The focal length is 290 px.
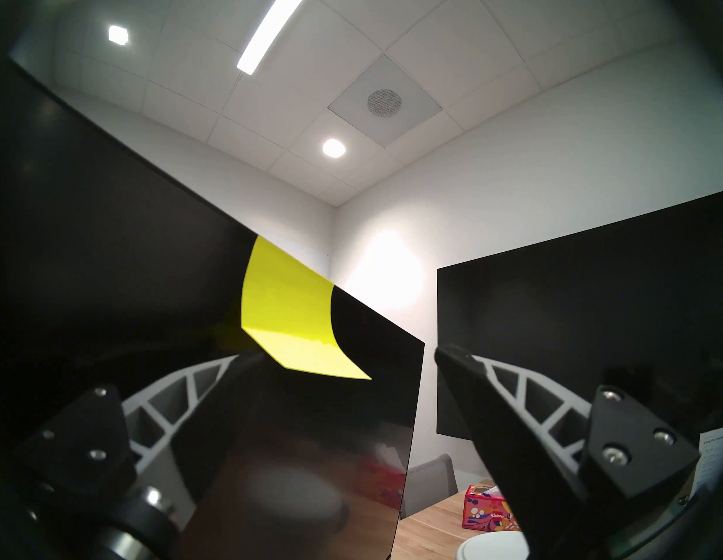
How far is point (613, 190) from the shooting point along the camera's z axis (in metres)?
1.196

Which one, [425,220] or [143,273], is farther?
[425,220]

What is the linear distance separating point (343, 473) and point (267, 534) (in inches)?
3.53

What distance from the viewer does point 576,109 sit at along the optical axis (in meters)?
1.424

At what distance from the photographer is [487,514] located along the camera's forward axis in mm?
804

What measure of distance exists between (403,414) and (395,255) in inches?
78.63

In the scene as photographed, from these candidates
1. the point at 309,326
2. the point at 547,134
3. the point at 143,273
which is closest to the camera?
the point at 143,273

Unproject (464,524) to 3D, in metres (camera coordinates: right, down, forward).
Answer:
(0.349, 0.823, 0.824)

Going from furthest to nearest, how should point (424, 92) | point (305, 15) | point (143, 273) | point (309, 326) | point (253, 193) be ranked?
1. point (253, 193)
2. point (424, 92)
3. point (305, 15)
4. point (309, 326)
5. point (143, 273)

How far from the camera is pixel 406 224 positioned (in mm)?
2299

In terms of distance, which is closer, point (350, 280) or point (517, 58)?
point (517, 58)

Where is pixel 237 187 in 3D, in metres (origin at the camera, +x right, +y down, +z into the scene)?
(-1.155, -0.861, 2.525)

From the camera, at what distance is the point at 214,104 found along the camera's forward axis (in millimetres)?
1965

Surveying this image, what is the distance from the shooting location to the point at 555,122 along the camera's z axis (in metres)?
1.521

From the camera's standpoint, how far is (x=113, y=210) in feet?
0.240

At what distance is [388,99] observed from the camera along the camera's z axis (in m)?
1.883

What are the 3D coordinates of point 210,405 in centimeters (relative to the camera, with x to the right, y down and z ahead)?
(-4.4, 3.6, 7.6)

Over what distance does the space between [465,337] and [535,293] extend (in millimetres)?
423

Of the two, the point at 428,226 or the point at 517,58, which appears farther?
the point at 428,226

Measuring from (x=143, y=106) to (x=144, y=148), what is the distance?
361mm

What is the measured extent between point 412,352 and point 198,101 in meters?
2.533

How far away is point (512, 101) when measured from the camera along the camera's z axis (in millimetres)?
1759

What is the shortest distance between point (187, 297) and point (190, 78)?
2.486 m
